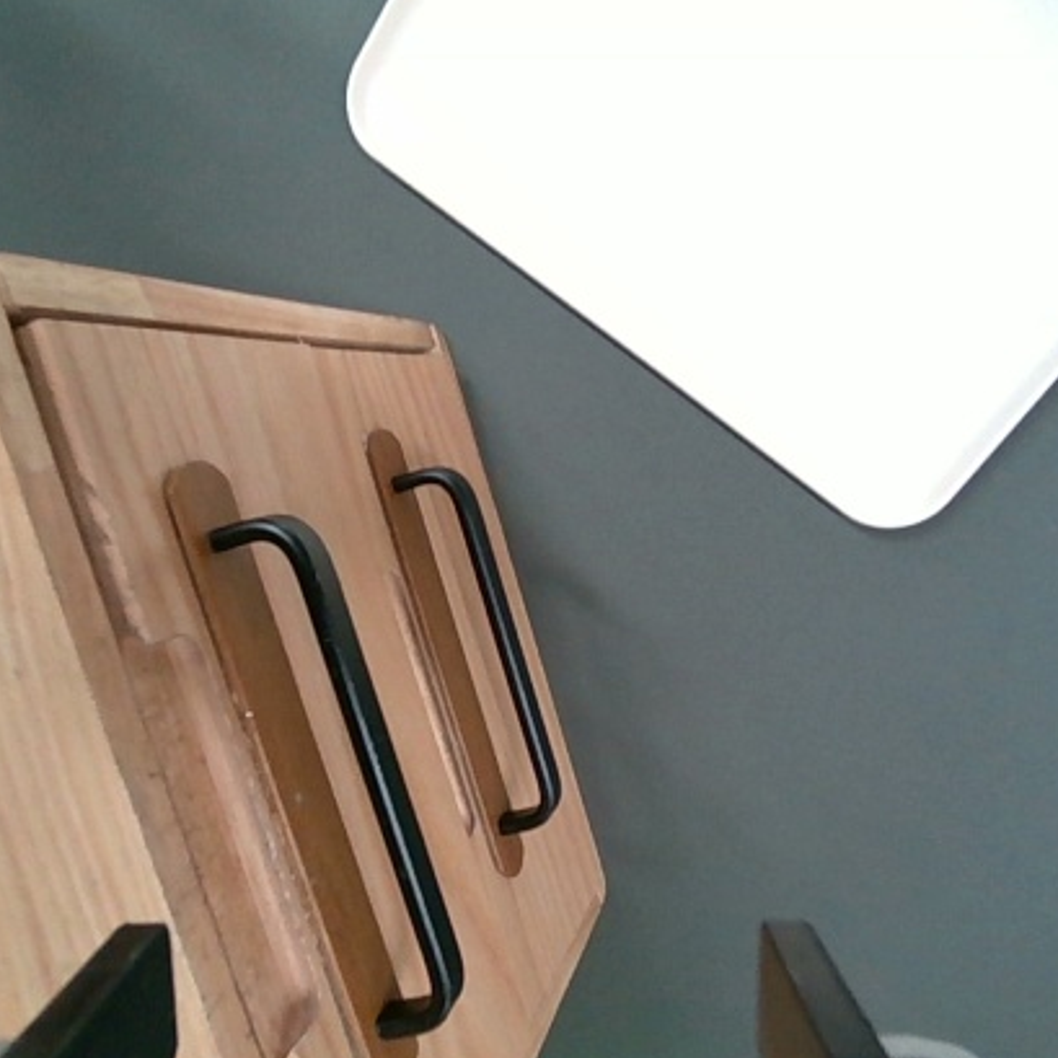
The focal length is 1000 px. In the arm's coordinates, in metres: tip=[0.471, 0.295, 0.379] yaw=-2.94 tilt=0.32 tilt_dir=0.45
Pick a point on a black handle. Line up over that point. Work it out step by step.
Black handle: at (407, 1017)
Spot straight below the gripper: (731, 548)
Error right in the picture ≈ -0.067 m
Error up in the picture ≈ -0.107 m
Picture right, in the arm's axes = (cos(yaw), sin(yaw)) = (cos(-2.94), sin(-2.94)) = (-0.980, -0.200)
Picture up, in the arm's axes = (-sin(yaw), cos(yaw)) = (0.200, -0.980)
Move = error right · picture right + error up · picture up = -0.067 · (-0.980, -0.200) + (-0.107) · (0.200, -0.980) = (0.044, 0.118) m
New position = tip + move = (0.471, 0.295) + (0.044, 0.118) = (0.515, 0.413) m
Distance to move = √(0.044² + 0.118²) = 0.126 m
Already lined up (within 0.02 m)? 0.126 ≥ 0.02, so no
